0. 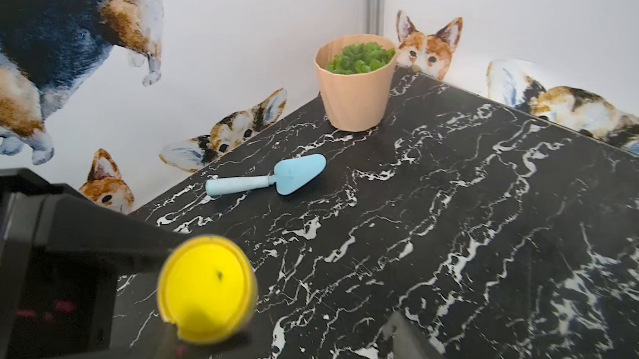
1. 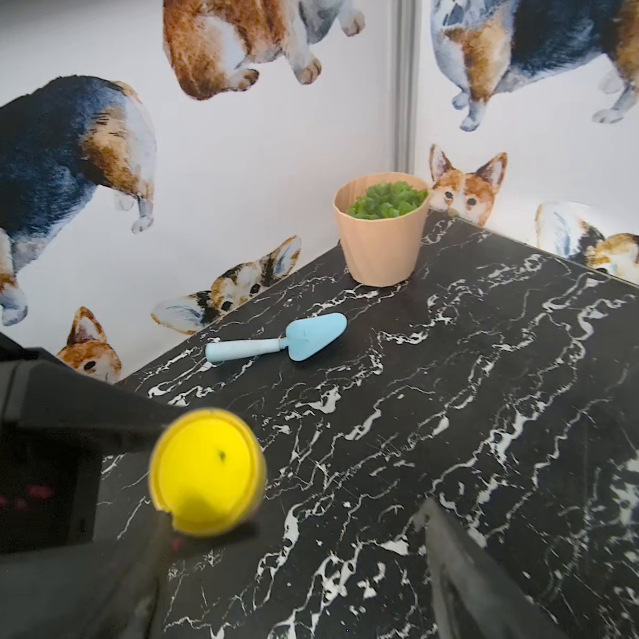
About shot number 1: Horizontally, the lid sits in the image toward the left.
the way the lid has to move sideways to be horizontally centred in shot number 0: right.
